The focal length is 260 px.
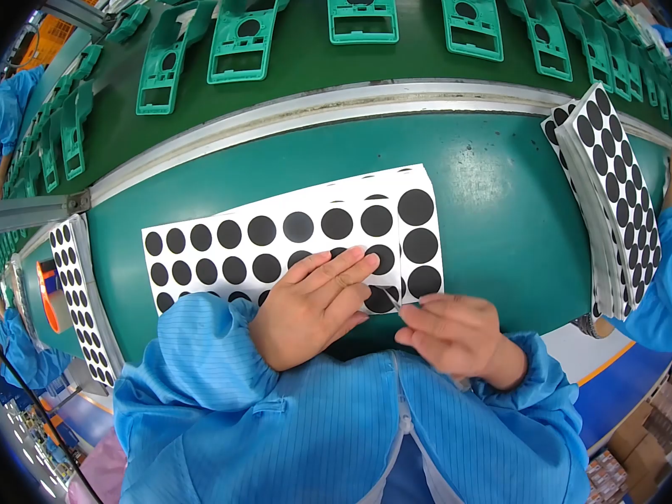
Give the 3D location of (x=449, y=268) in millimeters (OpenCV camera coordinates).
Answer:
(117, 17, 249)

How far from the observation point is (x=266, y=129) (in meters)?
0.245

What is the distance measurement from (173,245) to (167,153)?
119mm

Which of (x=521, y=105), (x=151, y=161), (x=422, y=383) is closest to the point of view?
(x=422, y=383)

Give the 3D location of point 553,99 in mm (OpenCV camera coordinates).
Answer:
(301, -215, 213)

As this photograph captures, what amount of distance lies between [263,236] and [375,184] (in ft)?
0.393

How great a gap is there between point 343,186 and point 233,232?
12.0 cm

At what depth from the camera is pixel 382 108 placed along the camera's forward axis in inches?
9.25

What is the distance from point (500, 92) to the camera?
0.723ft

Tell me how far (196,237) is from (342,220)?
16.2 cm

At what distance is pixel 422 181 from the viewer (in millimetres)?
233

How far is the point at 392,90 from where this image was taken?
9.13 inches

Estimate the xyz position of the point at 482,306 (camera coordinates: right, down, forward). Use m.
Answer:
(0.116, 0.044, 0.179)

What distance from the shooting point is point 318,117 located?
240 mm

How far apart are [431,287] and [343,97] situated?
0.218 meters

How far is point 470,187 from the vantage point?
239mm

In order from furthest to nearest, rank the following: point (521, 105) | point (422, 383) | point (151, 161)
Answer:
1. point (151, 161)
2. point (521, 105)
3. point (422, 383)

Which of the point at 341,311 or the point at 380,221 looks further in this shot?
the point at 380,221

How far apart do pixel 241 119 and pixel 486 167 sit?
0.902ft

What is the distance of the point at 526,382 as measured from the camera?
0.193 m

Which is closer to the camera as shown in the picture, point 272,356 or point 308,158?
point 272,356

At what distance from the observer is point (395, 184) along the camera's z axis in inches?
9.28

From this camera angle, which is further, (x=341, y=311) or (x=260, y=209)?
(x=260, y=209)
